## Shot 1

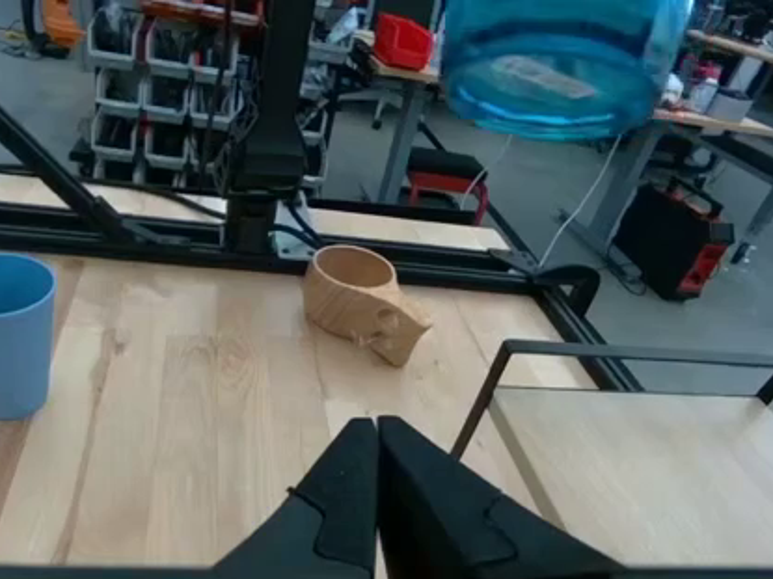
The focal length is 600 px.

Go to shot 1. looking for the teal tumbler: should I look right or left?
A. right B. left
A

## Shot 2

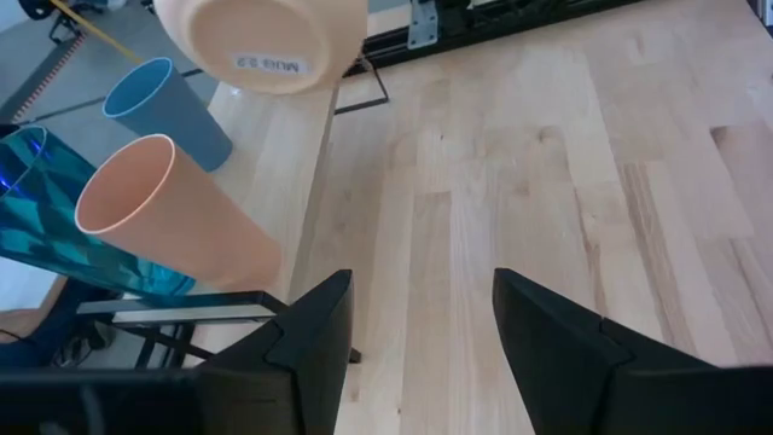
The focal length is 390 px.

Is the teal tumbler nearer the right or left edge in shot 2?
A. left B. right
A

